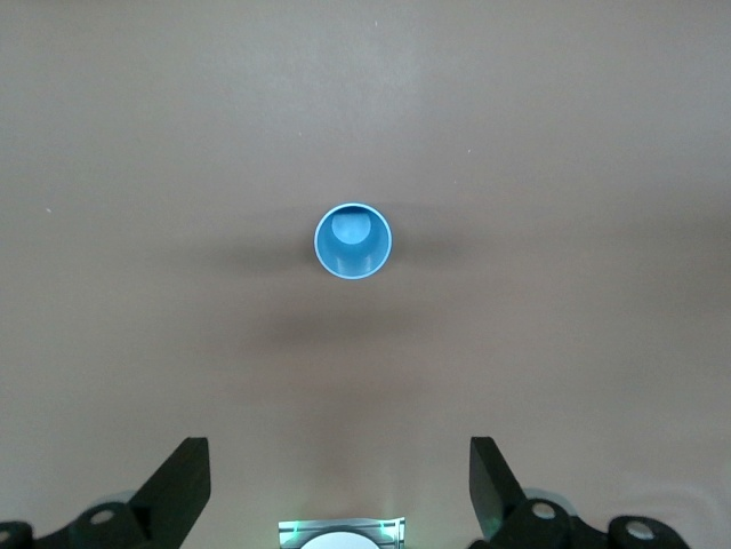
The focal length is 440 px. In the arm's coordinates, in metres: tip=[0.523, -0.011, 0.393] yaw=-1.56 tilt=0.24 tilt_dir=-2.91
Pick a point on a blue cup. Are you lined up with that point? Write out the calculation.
Blue cup: at (354, 240)
Going straight down, the gripper lands at: (341, 226)
Gap right in the image ≈ 0.015 m
Gap up in the image ≈ -0.017 m
Image right, in the arm's axes = (cos(yaw), sin(yaw)) = (cos(-1.56), sin(-1.56)) = (0.011, -1.000)
Image up, in the arm's axes = (-sin(yaw), cos(yaw)) = (1.000, 0.011)
Move = gap right × image right + gap up × image up = 0.015 × (0.011, -1.000) + (-0.017) × (1.000, 0.011) = (-0.017, -0.015) m
Goal = tip + move = (0.523, -0.011) + (-0.017, -0.015) = (0.506, -0.026) m
Length of the move = √((-0.017)² + (-0.015)²) = 0.023 m
Lined up (within 0.02 m)? 0.023 ≥ 0.02, so no
